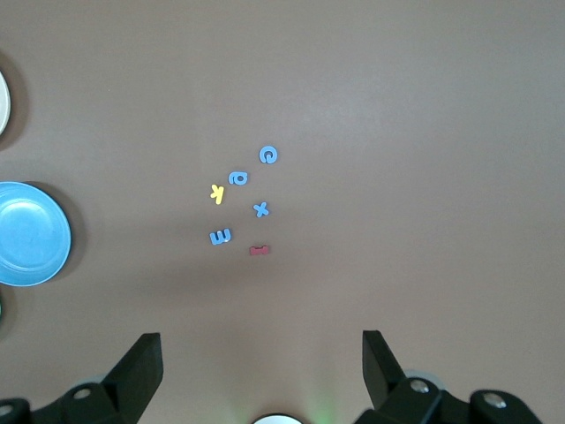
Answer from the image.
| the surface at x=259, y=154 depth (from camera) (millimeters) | 622 |
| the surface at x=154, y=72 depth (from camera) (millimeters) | 599 |
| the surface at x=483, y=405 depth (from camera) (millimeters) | 93 |
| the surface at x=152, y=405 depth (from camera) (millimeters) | 713 |
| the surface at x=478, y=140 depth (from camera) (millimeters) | 617 |
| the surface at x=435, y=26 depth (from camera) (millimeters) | 583 |
